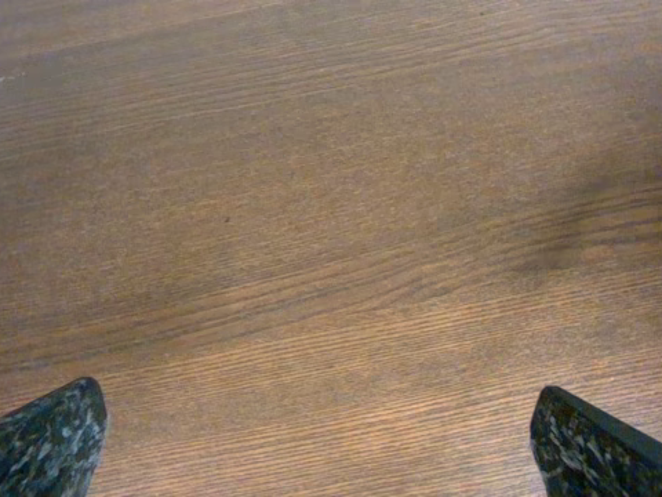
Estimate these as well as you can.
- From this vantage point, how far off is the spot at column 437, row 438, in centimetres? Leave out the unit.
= 23
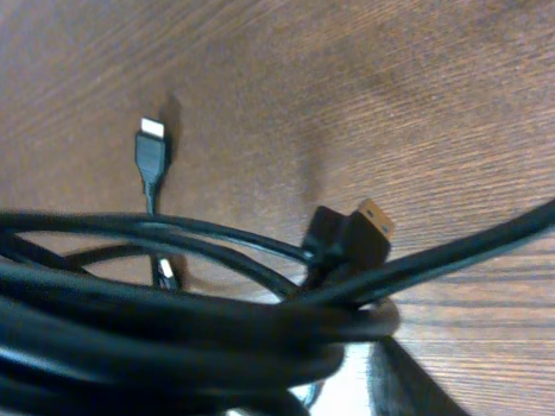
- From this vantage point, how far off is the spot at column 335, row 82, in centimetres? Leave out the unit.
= 18
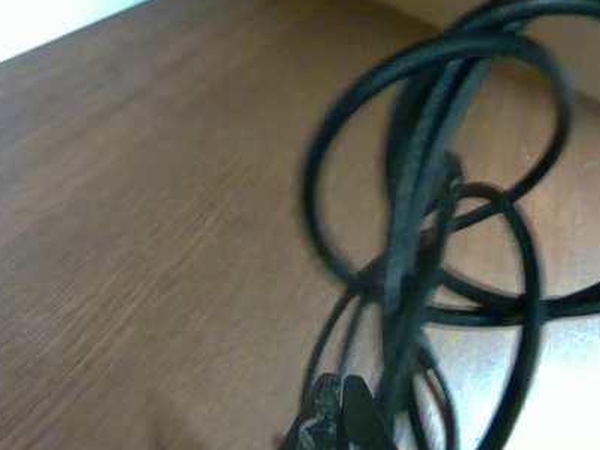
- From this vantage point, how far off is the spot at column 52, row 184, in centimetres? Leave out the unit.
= 37
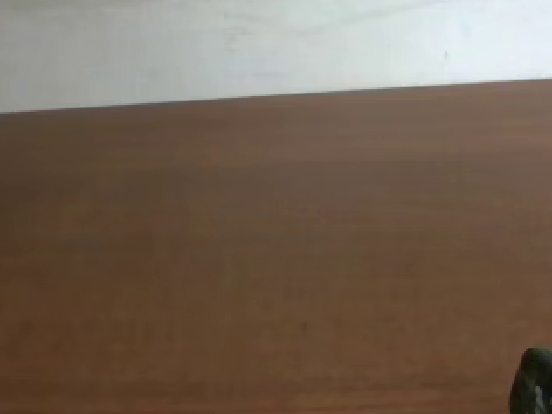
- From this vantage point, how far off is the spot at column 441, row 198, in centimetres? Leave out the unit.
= 43
